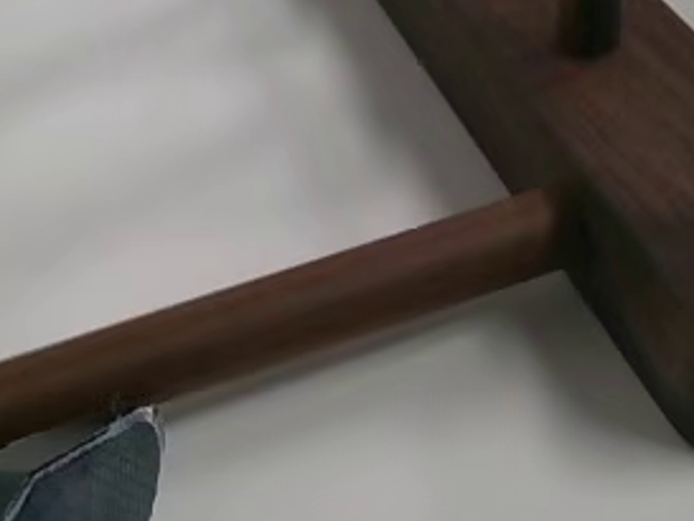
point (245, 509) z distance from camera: 10.7cm
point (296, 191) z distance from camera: 14.1cm
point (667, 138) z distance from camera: 10.8cm
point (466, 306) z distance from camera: 12.3cm
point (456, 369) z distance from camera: 11.6cm
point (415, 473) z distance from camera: 10.7cm
